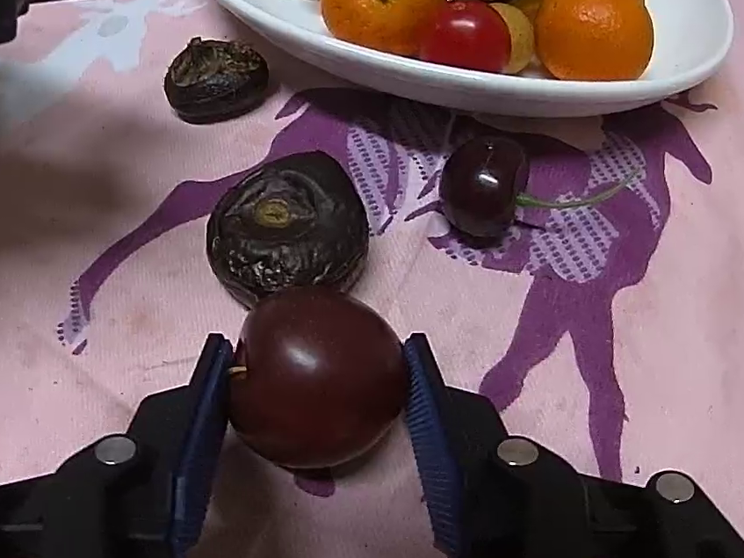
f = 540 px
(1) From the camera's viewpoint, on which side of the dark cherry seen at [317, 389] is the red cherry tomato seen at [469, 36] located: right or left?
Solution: Right
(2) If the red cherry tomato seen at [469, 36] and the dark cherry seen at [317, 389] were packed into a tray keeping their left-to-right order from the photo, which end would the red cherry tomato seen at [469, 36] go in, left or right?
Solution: Right
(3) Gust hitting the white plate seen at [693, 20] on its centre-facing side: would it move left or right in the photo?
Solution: Right
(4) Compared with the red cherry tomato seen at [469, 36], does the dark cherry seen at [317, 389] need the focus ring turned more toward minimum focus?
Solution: Yes
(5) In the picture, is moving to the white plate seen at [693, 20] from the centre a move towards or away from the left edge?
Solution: Away from
